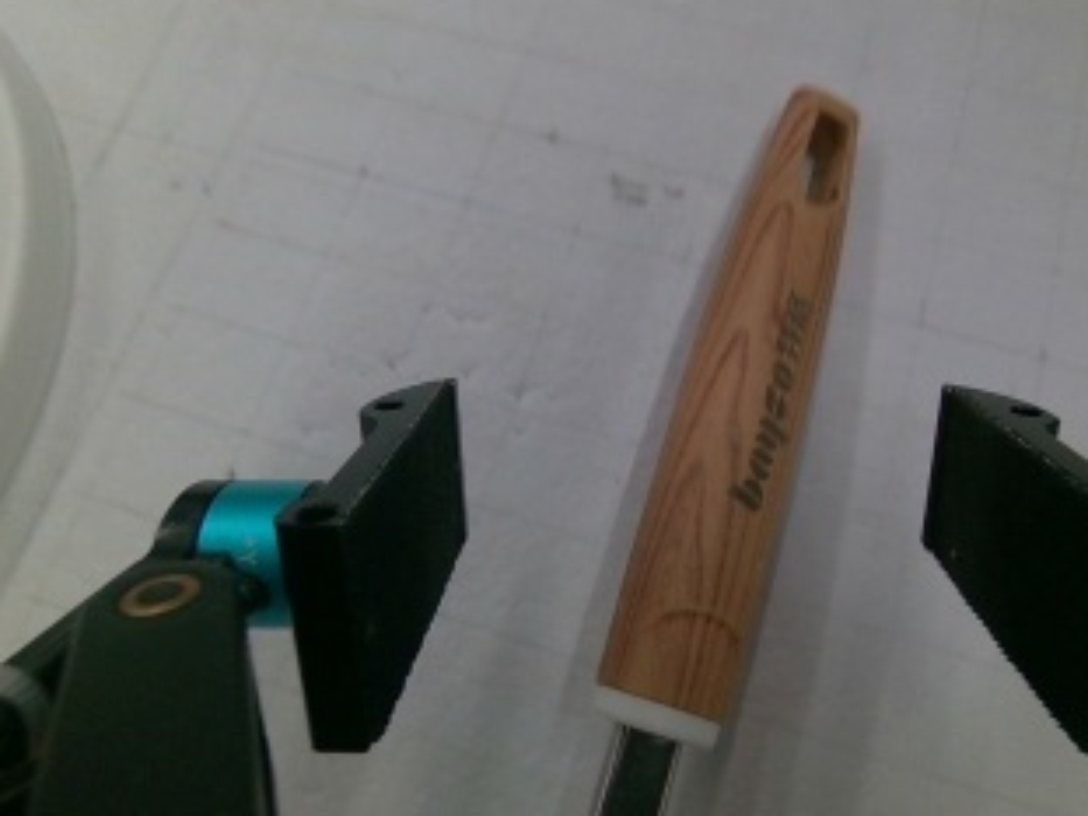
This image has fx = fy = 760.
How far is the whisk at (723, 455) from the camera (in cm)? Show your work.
Real size ≈ 2.2 cm
Edge pixels: (662, 438), (790, 474)
Size in the image = √((790 - 662)² + (474 - 438)²) = 133 px
Distance from the camera = focal length × real size / size in the image = 760 × 2.2 / 133 = 12.6 cm
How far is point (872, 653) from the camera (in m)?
0.133
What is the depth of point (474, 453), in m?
0.143
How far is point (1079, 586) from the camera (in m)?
0.073
